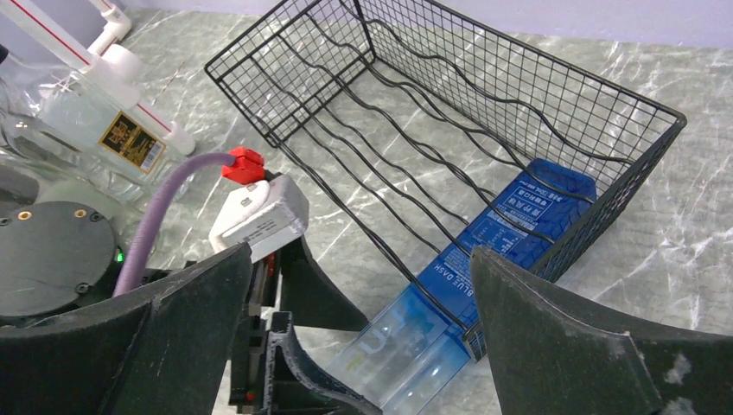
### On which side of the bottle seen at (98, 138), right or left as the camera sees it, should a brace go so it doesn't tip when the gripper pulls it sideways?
right

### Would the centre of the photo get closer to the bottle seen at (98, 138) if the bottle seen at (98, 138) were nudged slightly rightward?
yes

